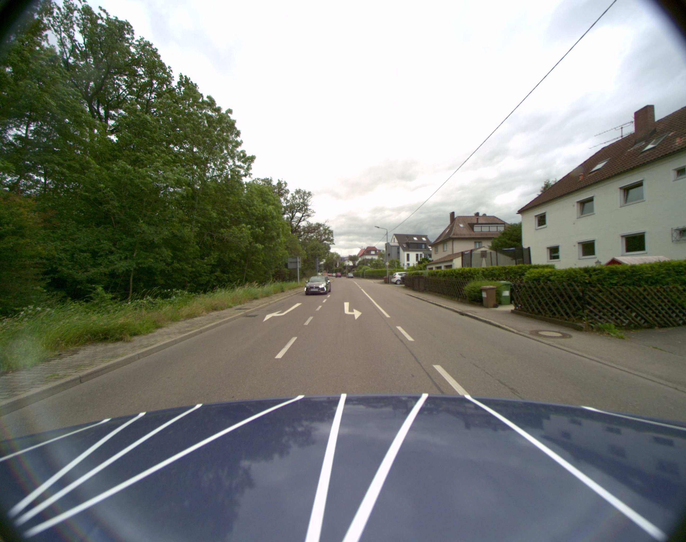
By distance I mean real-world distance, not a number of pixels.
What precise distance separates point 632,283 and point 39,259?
651 inches

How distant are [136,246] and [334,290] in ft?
48.7

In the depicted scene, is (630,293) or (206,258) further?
(206,258)

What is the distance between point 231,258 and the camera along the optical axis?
19241 millimetres

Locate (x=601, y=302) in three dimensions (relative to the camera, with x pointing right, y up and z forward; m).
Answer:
(6.39, -0.71, 5.99)

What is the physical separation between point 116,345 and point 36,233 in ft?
18.2

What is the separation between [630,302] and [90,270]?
768 inches

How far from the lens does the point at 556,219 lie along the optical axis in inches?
722

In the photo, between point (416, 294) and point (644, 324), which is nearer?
point (644, 324)

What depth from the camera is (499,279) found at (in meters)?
11.8

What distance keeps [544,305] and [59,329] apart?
12895 millimetres

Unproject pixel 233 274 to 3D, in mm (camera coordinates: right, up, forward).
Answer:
(-10373, -24, 22482)

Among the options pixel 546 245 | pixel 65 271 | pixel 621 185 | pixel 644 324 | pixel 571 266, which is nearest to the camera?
pixel 644 324

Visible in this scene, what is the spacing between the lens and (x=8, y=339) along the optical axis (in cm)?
434

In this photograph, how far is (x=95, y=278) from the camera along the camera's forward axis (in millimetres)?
10589

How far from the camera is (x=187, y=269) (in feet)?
47.4

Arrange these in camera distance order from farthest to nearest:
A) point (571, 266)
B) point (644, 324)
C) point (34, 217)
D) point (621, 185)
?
point (571, 266), point (621, 185), point (34, 217), point (644, 324)

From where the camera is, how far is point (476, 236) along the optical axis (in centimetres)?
3604

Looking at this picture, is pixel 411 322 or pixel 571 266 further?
pixel 571 266

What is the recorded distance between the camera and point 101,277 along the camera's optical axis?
10.8 m

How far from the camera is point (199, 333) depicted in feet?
22.3

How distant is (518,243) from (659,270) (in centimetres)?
2104

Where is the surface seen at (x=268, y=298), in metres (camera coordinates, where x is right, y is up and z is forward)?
(-5.19, -1.69, 16.46)
